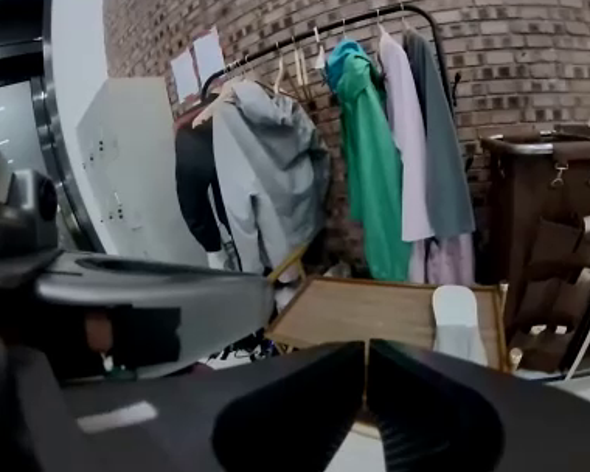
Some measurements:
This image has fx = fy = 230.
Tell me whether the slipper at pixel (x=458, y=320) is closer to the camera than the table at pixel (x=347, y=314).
yes
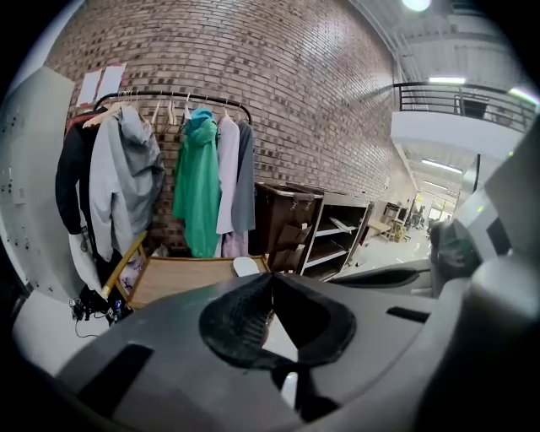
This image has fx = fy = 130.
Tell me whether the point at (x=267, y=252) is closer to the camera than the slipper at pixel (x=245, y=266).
no
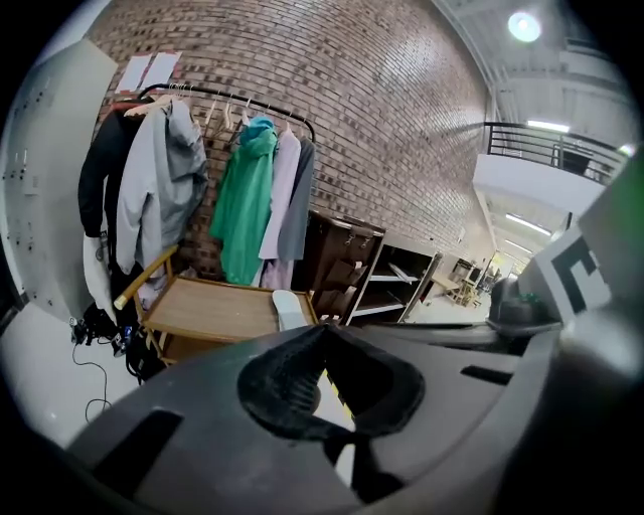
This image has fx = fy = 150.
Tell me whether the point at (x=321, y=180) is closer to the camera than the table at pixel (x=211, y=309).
no
